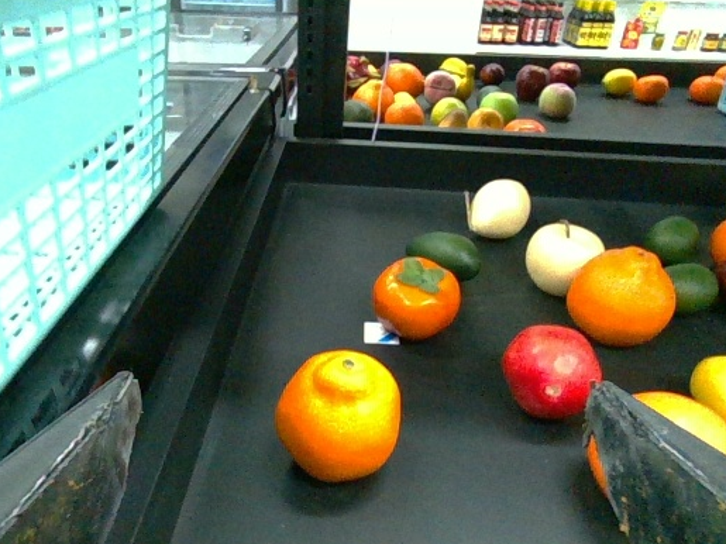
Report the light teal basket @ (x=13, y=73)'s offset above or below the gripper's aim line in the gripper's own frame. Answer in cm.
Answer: 2.4 centimetres up
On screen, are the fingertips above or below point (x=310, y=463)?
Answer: above
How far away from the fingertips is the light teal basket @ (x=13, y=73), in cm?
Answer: 23.7 centimetres
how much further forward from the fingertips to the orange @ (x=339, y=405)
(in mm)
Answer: 237 millimetres
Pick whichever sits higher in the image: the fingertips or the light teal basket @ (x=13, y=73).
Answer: the light teal basket @ (x=13, y=73)
